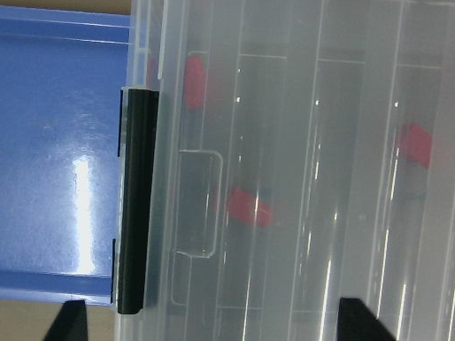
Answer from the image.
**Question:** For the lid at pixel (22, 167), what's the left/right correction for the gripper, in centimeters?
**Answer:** 20.5 left

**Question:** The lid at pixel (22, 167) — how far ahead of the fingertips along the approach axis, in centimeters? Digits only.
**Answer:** 33.3

